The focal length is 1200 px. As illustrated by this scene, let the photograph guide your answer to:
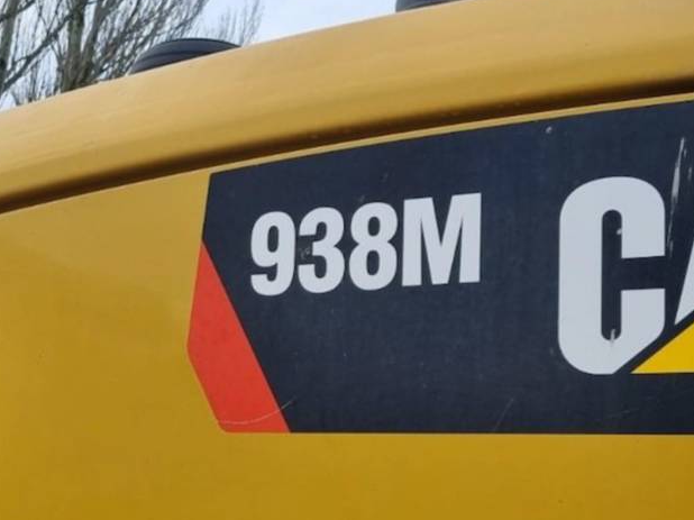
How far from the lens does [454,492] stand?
103cm

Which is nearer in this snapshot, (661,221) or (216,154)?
(661,221)

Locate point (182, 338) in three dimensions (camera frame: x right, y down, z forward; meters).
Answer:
(-0.16, 0.08, 1.18)

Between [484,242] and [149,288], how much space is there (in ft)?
1.15

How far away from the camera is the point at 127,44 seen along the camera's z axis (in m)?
8.98

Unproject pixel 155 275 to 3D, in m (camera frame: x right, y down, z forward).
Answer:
(-0.20, 0.02, 1.21)

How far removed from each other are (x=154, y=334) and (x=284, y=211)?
0.59 feet

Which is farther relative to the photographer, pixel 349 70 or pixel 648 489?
pixel 349 70

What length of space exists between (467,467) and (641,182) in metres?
0.28

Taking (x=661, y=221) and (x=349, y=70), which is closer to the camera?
(x=661, y=221)

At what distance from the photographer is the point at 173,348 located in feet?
3.88

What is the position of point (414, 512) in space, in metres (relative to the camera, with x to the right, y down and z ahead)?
(0.06, 0.22, 1.05)

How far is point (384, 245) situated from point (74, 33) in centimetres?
812

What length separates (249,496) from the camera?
3.64 feet

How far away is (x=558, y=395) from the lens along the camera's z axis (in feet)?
3.34

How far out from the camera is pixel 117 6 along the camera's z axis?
8.94 meters

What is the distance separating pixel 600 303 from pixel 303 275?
0.28m

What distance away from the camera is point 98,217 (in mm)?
1267

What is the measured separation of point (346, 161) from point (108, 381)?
0.33 m

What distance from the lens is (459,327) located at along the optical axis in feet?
3.51

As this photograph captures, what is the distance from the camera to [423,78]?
1.18m
